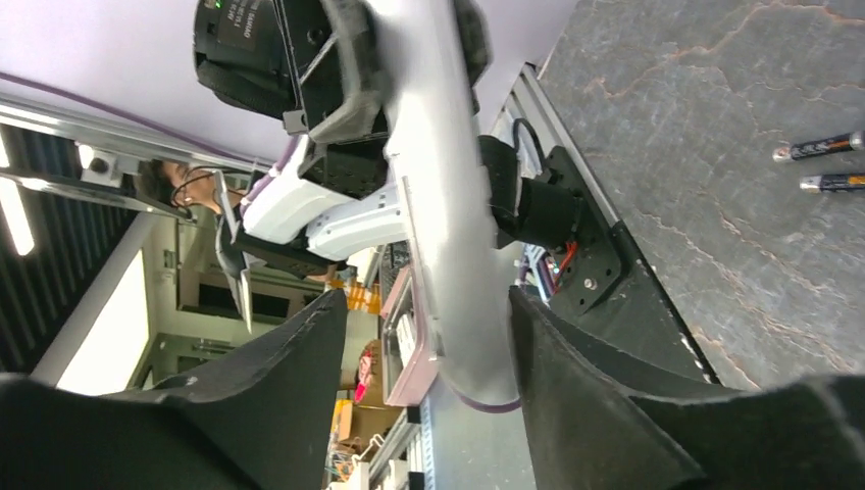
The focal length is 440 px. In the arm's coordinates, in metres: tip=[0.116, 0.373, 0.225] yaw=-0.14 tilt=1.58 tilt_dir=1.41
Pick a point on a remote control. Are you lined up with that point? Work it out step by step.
Remote control: at (441, 214)
Where the gripper would land if it went straight down: (844, 389)
Error right in the picture ≈ 0.037 m, ignoring height (the point only appears left of the landing spot because of the viewpoint)
Error up in the picture ≈ 0.000 m
Picture right, in the arm's axes = (cos(yaw), sin(yaw)) = (cos(-0.14), sin(-0.14)) = (0.990, -0.140)
Picture up, in the arm's axes = (-sin(yaw), cos(yaw)) = (0.140, 0.990)
Move = error right × picture right + error up × picture up = 0.037 × (0.990, -0.140) + 0.000 × (0.140, 0.990) = (0.037, -0.005) m
Goal = tip + move = (0.116, 0.373) + (0.037, -0.005) = (0.153, 0.368) m
Distance to move = √(0.037² + (-0.005)²) = 0.037 m
Lined up (within 0.02 m)? 0.037 ≥ 0.02, so no
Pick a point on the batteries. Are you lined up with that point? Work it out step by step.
Batteries: at (838, 184)
Where the gripper would land if it went straight down: (844, 389)
Error right in the picture ≈ 0.055 m
Error up in the picture ≈ 0.083 m
Picture right, in the arm's axes = (cos(yaw), sin(yaw)) = (cos(-0.14), sin(-0.14)) = (0.990, -0.140)
Picture up, in the arm's axes = (-sin(yaw), cos(yaw)) = (0.140, 0.990)
Move = error right × picture right + error up × picture up = 0.055 × (0.990, -0.140) + 0.083 × (0.140, 0.990) = (0.066, 0.074) m
Goal = tip + move = (0.116, 0.373) + (0.066, 0.074) = (0.182, 0.447) m
Distance to move = √(0.066² + 0.074²) = 0.099 m
Lined up (within 0.02 m)? 0.099 ≥ 0.02, so no
